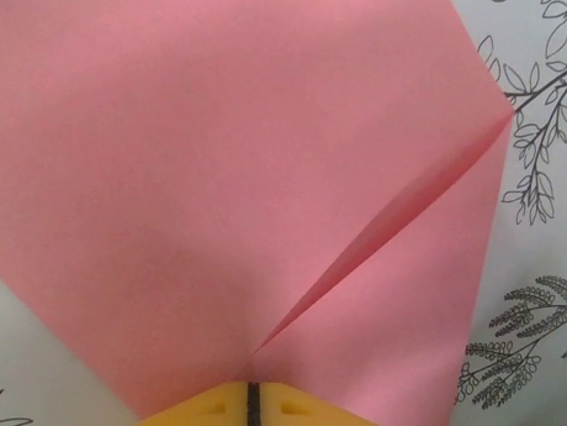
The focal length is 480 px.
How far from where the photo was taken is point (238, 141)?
8.7cm

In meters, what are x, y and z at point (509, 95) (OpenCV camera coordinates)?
(0.048, -0.025, 0.107)

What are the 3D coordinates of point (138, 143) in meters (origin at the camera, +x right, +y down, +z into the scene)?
(-0.025, -0.012, 0.081)

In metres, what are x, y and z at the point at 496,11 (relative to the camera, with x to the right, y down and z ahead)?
(0.043, -0.041, 0.103)

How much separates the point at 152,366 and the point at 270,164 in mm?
43

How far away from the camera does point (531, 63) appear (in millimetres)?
108

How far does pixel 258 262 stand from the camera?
90 millimetres

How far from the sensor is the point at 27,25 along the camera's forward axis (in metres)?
0.072

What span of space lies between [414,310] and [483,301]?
0.063 feet

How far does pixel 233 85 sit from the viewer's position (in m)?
0.085

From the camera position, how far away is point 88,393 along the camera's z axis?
83 millimetres

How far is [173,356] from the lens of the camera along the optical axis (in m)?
0.087

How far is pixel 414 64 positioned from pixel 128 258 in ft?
0.218

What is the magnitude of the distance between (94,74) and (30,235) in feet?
0.093

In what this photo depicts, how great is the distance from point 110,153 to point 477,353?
9.2 centimetres

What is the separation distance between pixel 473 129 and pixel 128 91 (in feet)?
0.232

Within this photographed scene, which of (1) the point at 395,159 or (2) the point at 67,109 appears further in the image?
(1) the point at 395,159

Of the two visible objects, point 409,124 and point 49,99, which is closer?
point 49,99

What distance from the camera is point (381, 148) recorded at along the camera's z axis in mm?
97

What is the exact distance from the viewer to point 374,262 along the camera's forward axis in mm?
99

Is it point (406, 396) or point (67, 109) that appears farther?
point (406, 396)
